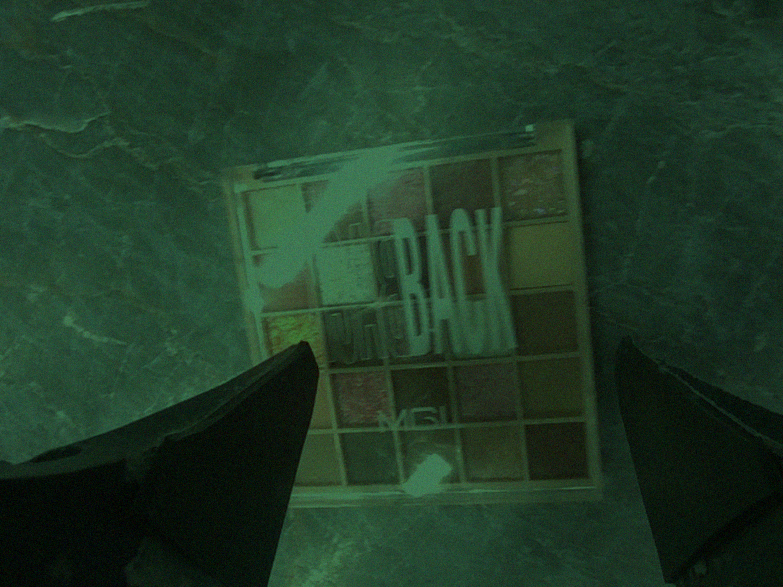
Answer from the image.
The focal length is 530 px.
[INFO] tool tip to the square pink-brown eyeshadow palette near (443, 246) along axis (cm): 2.8
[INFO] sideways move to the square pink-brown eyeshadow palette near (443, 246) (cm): 0.6 to the left
